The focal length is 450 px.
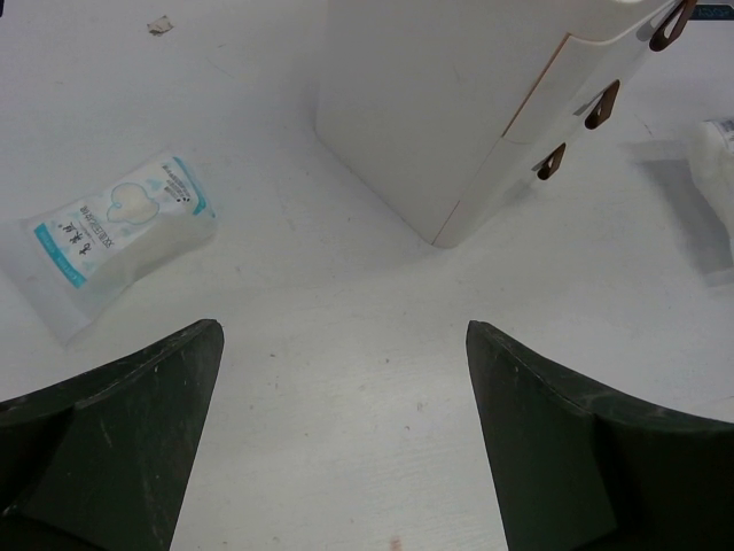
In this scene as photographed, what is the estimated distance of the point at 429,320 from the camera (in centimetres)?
39.8

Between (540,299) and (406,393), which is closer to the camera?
(406,393)

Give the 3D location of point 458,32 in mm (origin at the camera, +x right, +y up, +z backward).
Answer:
(59, 145, -263)

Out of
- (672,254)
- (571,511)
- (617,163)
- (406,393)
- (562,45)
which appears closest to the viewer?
(571,511)

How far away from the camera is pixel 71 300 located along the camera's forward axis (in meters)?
0.34

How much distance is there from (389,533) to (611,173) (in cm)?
43.8

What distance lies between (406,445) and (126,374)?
0.29 metres

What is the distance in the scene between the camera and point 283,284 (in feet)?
1.28

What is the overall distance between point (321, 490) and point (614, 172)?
1.487 feet

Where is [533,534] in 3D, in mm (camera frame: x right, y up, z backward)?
(37, -53, -93)

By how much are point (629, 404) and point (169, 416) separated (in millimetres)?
101

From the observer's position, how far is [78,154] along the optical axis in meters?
0.41

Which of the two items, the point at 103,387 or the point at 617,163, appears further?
the point at 617,163

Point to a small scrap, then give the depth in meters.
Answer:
(159, 24), 0.490 meters

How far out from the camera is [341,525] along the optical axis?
1.062 ft

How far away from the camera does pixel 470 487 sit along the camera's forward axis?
347 millimetres

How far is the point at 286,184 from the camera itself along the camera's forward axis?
1.418ft

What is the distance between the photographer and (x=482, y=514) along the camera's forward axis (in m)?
0.34
